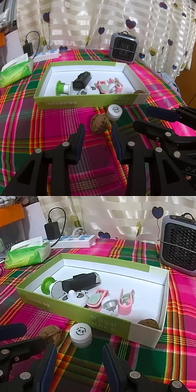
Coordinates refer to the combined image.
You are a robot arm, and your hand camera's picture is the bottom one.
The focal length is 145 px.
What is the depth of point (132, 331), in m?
0.159
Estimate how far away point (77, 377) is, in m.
0.150
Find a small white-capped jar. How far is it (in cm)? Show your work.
Location: (81, 334)
Endpoints: (78, 322), (83, 347)
Apparent size = √((83 - 78)² + (347 - 322)²) = 25 px
Physical size ≈ 3.1 cm
Depth = focal length · physical size / apparent size = 145 · 3.1 / 25 = 18.0 cm
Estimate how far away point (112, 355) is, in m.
0.099
